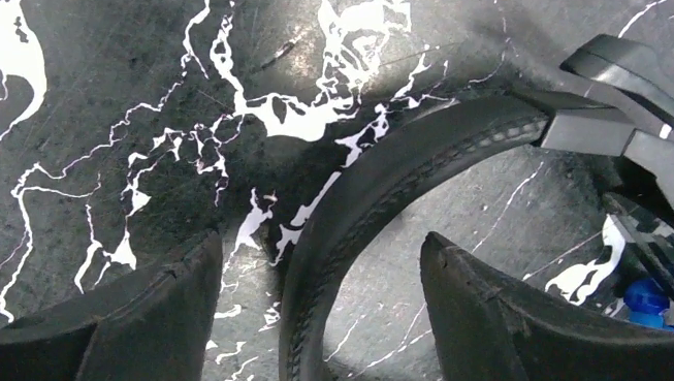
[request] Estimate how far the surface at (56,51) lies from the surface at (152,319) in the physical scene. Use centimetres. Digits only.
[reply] 8.2
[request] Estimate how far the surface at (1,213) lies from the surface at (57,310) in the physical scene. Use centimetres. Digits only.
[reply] 7.5
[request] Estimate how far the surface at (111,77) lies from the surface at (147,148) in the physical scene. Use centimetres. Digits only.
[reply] 2.2
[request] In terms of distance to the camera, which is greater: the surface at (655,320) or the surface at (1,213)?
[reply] surface at (655,320)
